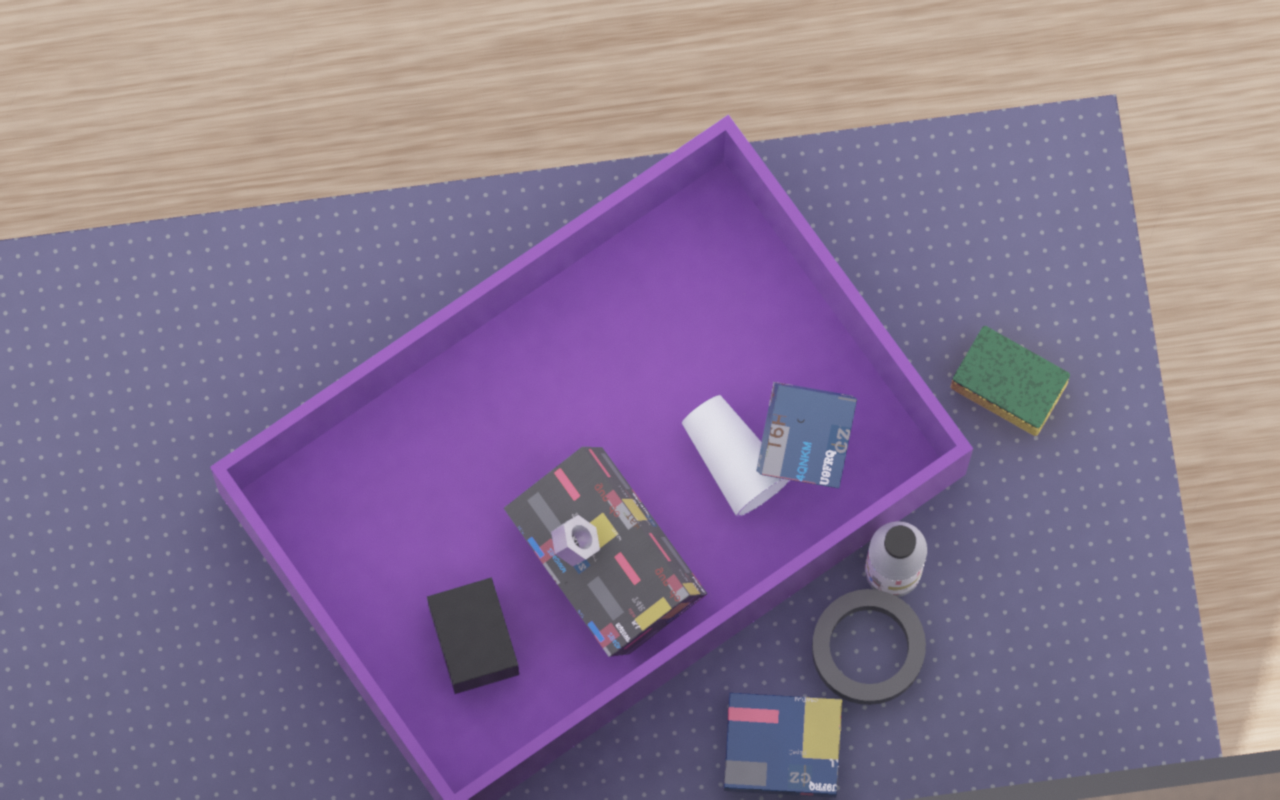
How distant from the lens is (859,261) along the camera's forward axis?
5.542 meters

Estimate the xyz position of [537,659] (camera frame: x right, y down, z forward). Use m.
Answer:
(-0.098, 0.249, 5.452)

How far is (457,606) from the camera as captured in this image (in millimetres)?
5406

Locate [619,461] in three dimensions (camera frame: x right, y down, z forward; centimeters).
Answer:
(-2.0, 5.9, 549.5)

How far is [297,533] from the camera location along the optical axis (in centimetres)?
547.8

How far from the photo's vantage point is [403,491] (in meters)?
5.487

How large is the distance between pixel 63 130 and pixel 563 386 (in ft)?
3.552

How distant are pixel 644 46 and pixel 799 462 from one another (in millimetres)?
1109

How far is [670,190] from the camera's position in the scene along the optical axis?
5525 millimetres

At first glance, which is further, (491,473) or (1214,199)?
(1214,199)

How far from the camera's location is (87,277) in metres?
5.536

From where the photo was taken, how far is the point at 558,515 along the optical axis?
5406 mm

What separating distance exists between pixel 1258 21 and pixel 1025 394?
1.084 meters

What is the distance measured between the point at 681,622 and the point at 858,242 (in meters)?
0.415

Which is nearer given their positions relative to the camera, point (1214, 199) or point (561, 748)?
point (561, 748)

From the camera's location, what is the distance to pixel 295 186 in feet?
20.898

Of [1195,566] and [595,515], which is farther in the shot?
[1195,566]
